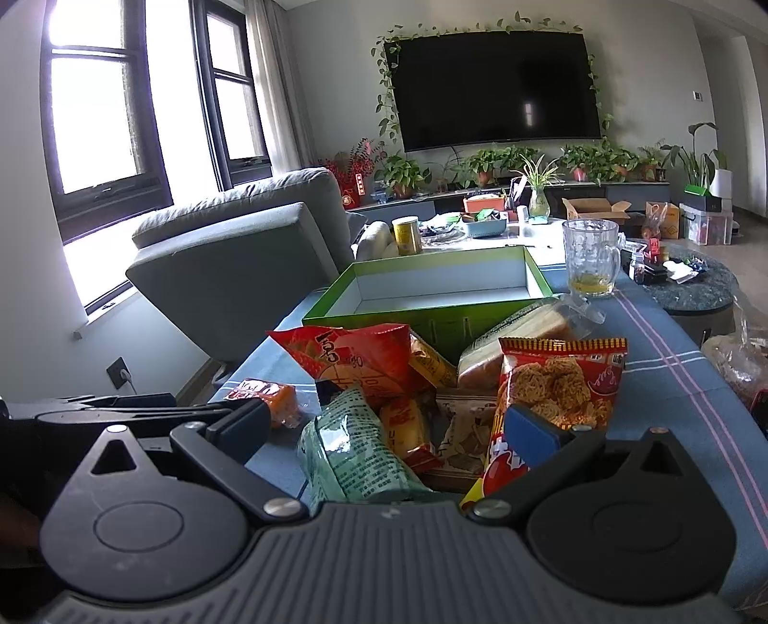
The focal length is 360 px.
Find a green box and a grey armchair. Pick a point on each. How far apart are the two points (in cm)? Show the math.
Green box: pixel (412, 282), depth ≈ 57.4 cm
Grey armchair: pixel (225, 265), depth ≈ 75.5 cm
Gap in the image plane ≈ 41.7 cm
Depth gap = 75.5 − 57.4 = 18.1 cm
Straight-line distance = √(gap in the image plane² + depth gap²) = √(41.7² + 18.1²) = 45.5 cm
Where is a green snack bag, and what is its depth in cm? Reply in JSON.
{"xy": [345, 458], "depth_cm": 21.3}
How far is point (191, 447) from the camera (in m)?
0.07
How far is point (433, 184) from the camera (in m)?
2.59
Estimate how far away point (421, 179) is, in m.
2.49
